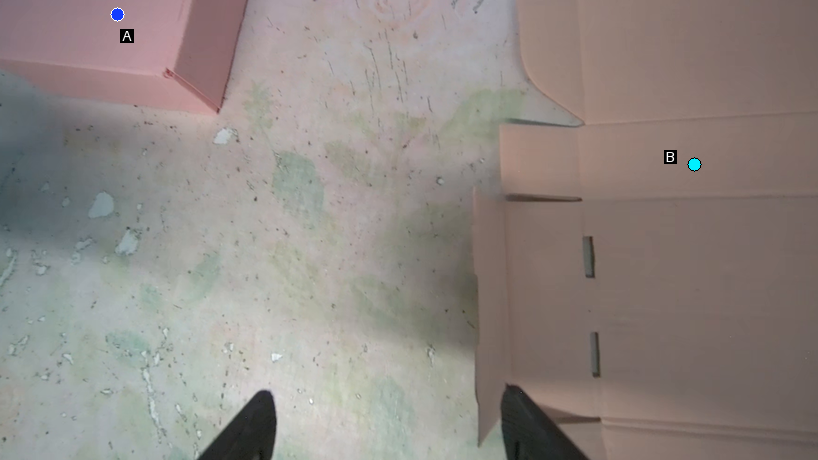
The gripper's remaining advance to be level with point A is 16 cm.
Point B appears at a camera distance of 16 cm.
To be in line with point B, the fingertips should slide 16 cm right.
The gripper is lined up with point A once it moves 15 cm left and 11 cm up.
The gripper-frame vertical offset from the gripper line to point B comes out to 4 cm up.
